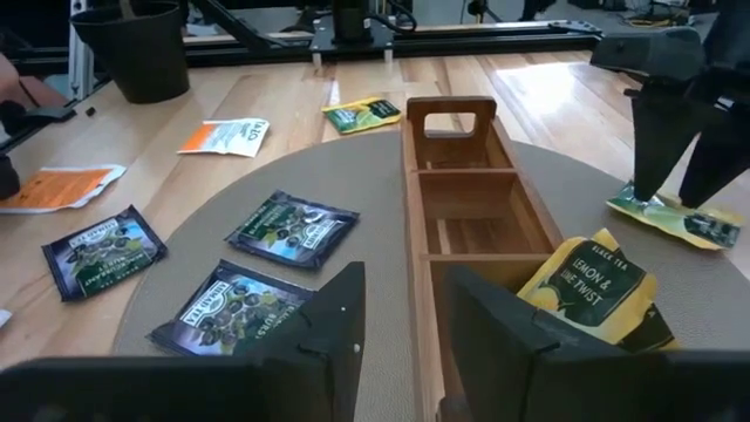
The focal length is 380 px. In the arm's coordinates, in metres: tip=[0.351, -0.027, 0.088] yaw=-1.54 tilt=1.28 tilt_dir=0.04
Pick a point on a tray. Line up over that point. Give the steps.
Tray: at (451, 188)
Spot straight below the gripper: below the image
Offset right in the image ≈ 0.040 m
Offset up in the image ≈ 0.134 m
Image right, in the arm's axes = (cos(yaw), sin(yaw)) = (cos(-1.54), sin(-1.54)) = (0.031, -1.000)
Image up, in the arm's axes = (-sin(yaw), cos(yaw)) = (1.000, 0.031)
Move = offset right × image right + offset up × image up = 0.040 × (0.031, -1.000) + 0.134 × (1.000, 0.031) = (0.135, -0.036) m
Target = tip + move = (0.351, -0.027) + (0.135, -0.036) = (0.486, -0.063) m
Distance to move = √(0.135² + (-0.036)²) = 0.140 m
Lined up to begin with (within 0.02 m)? 0.140 ≥ 0.02, so no
